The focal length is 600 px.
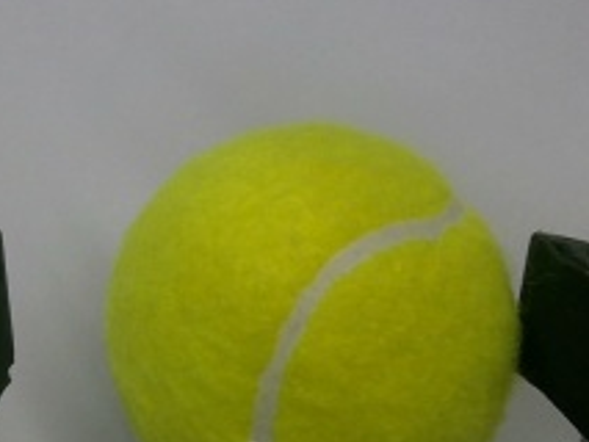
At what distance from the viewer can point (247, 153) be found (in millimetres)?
87

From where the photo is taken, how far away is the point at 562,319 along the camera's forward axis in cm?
8.9

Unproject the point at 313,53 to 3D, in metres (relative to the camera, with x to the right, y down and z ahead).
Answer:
(0.005, -0.048, 0.174)

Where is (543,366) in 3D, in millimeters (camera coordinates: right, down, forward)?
(35, 21, 92)

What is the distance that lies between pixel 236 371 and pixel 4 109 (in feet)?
0.41

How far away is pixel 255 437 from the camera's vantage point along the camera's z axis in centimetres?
7.5

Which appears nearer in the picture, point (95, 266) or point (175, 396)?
point (175, 396)

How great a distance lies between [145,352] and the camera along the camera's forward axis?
0.08m

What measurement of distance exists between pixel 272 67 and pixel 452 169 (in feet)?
0.18

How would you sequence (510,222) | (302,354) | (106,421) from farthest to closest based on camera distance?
(510,222) > (106,421) > (302,354)

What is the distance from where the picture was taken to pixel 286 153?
0.09m

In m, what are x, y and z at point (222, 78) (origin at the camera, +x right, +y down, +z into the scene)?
(-0.021, -0.040, 0.168)

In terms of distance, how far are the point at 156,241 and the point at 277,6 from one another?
0.391ft

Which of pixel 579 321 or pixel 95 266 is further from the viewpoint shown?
pixel 95 266

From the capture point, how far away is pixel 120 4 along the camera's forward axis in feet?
0.59

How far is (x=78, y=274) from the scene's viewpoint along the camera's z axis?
0.462 feet

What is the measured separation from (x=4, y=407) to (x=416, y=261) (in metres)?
0.10

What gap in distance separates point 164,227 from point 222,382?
0.076ft

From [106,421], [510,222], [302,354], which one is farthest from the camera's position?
[510,222]

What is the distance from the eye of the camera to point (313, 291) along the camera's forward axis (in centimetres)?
7.4

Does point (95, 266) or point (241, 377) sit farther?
point (95, 266)

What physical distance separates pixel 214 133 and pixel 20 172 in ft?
0.17

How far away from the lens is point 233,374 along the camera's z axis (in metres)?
0.07
